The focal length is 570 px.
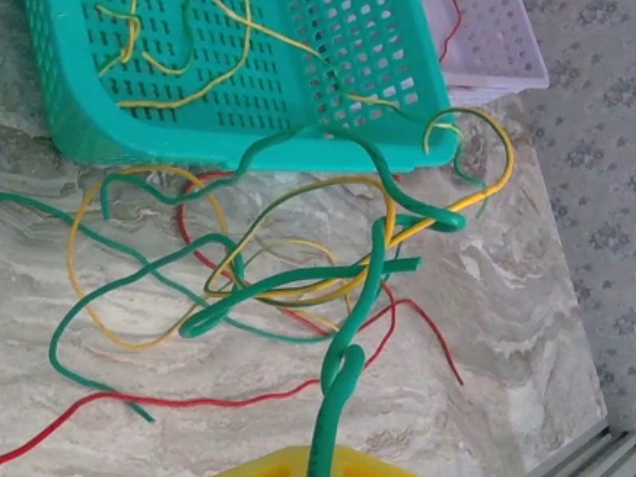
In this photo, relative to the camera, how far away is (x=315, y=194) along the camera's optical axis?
43.2 centimetres

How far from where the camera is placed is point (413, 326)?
0.470 metres

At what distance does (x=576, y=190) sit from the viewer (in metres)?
0.783

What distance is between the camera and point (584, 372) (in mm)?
670

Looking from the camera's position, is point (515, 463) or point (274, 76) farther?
point (515, 463)

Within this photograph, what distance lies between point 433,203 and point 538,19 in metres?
0.434

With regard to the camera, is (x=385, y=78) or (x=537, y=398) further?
(x=537, y=398)

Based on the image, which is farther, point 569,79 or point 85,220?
point 569,79

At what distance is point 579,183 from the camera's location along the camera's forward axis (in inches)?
30.75

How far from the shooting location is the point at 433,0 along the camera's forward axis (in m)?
0.645

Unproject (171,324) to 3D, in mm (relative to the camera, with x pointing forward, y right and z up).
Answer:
(320, -83, -49)

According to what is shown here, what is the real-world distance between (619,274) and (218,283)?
60.5 cm

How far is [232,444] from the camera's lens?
0.324 m

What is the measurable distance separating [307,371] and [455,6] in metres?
0.461

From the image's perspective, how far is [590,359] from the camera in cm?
69.0

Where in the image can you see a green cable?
[350, 336]

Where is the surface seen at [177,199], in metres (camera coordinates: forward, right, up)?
(0.343, -0.084, 0.023)

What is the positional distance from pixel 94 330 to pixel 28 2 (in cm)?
16.9
